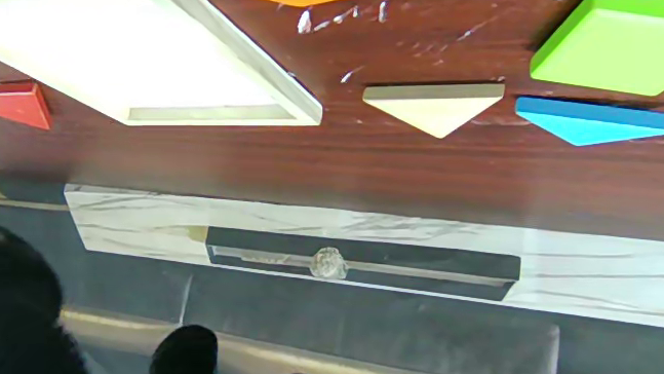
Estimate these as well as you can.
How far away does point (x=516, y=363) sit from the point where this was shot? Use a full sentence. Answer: From the lens, point (x=516, y=363) is about 0.570 m away.
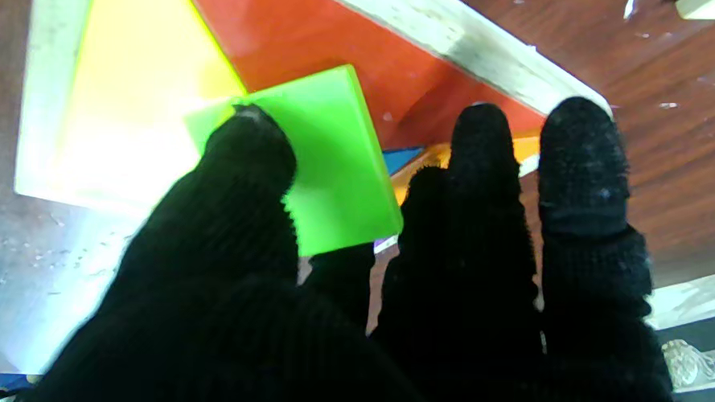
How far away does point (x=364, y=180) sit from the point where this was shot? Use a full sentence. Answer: From the lens, point (x=364, y=180) is about 0.119 m away.
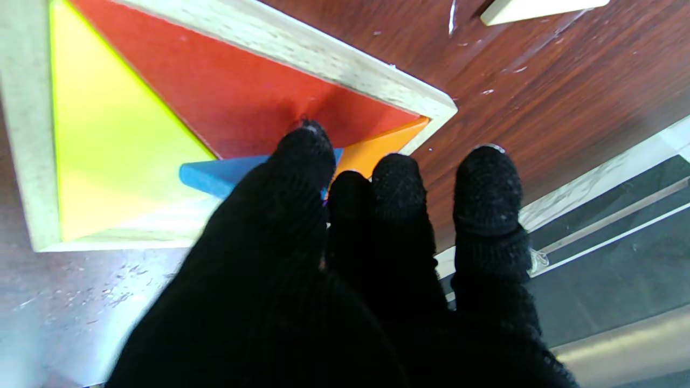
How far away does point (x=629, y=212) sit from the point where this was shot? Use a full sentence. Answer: From the lens, point (x=629, y=212) is about 0.341 m away.
